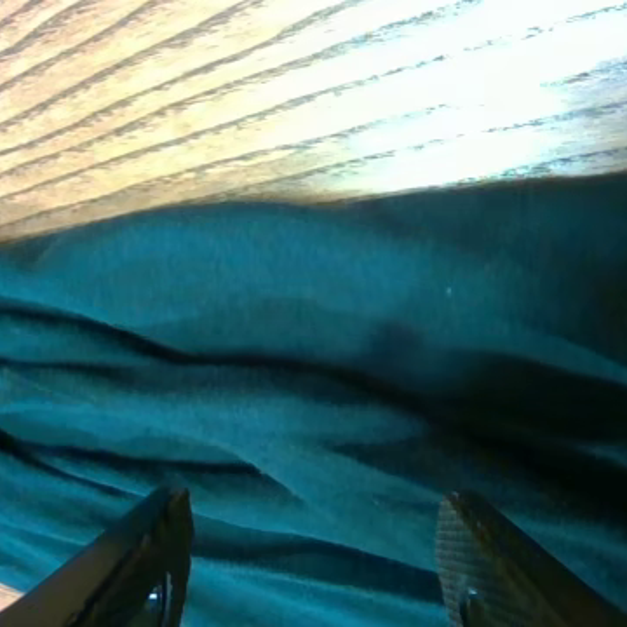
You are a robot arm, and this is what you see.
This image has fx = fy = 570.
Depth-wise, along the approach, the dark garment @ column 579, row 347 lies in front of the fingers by 0.04 m.
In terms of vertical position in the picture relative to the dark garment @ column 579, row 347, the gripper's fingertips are further down.
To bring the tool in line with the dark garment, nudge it right.
